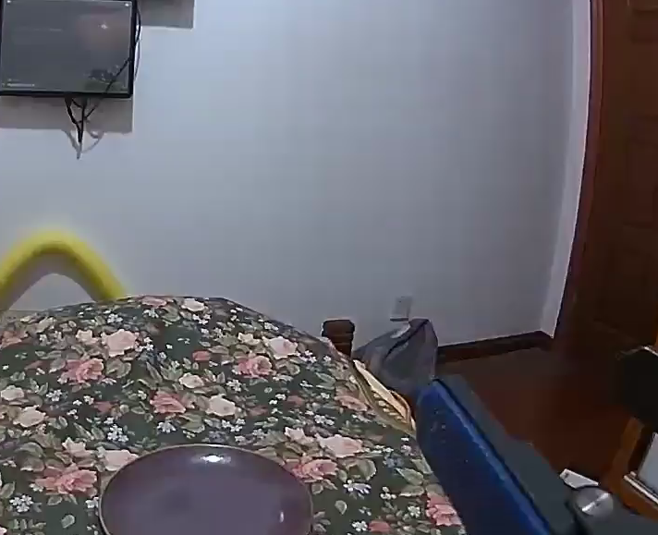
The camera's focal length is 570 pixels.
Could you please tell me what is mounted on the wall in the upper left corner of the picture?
It is a flat screen with a dark frame.
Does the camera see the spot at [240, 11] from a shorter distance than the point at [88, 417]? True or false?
False
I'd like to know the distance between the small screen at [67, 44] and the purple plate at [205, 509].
133 centimeters
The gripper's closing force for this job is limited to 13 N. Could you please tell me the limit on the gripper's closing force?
13 N
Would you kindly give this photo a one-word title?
Bedroom
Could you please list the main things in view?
Plate, floral fabric, screen, yellow curved tube, grey bag, wooden door
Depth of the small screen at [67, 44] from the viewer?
134 centimeters
